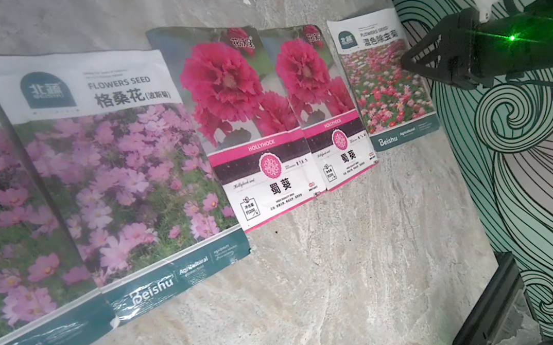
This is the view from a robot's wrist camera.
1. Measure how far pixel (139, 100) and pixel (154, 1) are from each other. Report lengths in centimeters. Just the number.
9.4
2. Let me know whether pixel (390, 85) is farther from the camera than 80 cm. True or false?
false
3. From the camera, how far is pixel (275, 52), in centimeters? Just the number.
39.8
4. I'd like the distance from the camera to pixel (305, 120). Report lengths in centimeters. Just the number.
39.2
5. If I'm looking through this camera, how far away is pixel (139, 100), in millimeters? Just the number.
299
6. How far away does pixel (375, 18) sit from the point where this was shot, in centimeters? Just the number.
54.5
